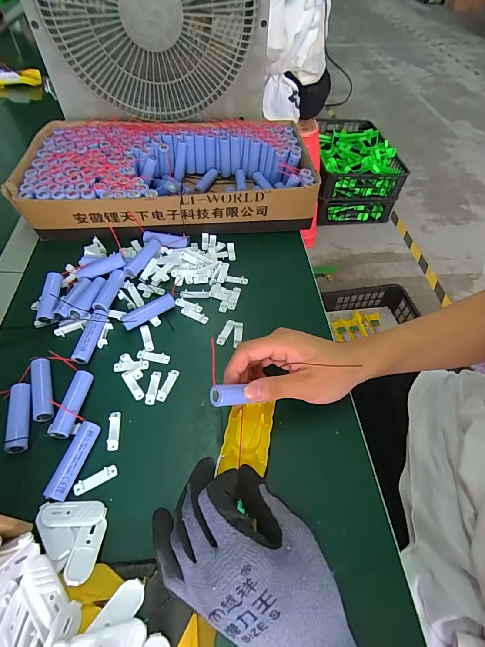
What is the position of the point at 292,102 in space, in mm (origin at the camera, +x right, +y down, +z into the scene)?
(173, -766, 1141)

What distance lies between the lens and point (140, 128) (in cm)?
55.4

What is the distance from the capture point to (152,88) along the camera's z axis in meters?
0.53

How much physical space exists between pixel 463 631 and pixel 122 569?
0.32 meters

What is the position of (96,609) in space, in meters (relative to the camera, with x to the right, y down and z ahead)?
(-0.103, 0.201, 0.245)

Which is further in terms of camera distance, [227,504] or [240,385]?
[240,385]

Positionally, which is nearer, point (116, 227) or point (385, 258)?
point (116, 227)

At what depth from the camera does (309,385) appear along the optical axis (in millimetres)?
310

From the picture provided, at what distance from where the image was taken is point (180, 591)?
9.39 inches

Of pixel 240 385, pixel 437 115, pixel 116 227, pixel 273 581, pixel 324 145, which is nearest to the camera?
pixel 273 581

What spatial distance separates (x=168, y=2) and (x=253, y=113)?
0.784 feet

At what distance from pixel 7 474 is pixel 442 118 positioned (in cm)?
290.2

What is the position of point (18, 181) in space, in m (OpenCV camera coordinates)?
(-0.299, -0.191, 0.447)

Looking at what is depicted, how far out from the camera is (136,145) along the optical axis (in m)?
0.52

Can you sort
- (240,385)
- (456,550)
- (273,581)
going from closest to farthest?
(273,581)
(240,385)
(456,550)

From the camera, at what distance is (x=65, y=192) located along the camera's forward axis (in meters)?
0.44

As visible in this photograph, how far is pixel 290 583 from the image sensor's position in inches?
8.43

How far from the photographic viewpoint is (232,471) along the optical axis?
0.27m

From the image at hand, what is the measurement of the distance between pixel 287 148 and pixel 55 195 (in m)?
0.36

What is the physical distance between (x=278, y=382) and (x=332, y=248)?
1.39 metres

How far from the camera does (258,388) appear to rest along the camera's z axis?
304 millimetres

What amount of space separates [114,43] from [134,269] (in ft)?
1.07

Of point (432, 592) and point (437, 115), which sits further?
point (437, 115)
